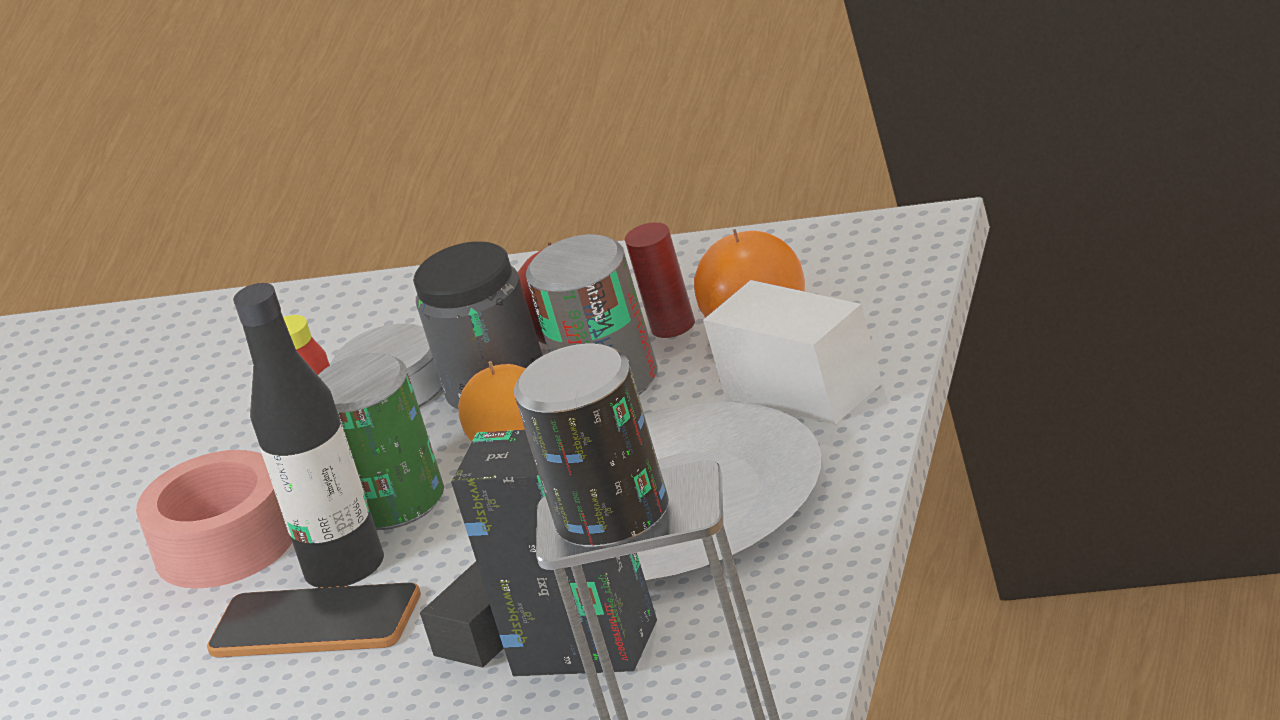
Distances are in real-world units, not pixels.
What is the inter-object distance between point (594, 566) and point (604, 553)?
9.71 inches

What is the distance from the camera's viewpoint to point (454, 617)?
374.4cm

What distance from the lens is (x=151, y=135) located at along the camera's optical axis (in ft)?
21.021

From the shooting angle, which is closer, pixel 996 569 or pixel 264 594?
pixel 264 594

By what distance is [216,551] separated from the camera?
3.916m

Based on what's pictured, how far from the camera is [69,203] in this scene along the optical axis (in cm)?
631.1

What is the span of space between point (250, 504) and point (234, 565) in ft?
0.149

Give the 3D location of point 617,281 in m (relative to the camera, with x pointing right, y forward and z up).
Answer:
(-0.016, 3.966, 0.057)

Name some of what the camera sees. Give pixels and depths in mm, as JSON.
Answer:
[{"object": "can", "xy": [386, 437], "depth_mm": 3898}, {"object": "bottle", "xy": [306, 451], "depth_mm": 3830}]

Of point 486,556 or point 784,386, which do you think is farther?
point 784,386

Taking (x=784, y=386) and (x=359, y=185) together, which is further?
(x=359, y=185)

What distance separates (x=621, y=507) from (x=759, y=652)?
0.194m

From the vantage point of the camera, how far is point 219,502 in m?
4.002

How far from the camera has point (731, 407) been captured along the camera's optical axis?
393.6cm

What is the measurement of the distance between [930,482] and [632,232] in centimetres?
133.5

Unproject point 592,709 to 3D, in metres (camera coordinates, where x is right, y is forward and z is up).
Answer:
(-0.032, 3.675, -0.236)

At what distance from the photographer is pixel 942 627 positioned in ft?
16.795

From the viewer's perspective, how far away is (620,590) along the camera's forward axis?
368.6 cm
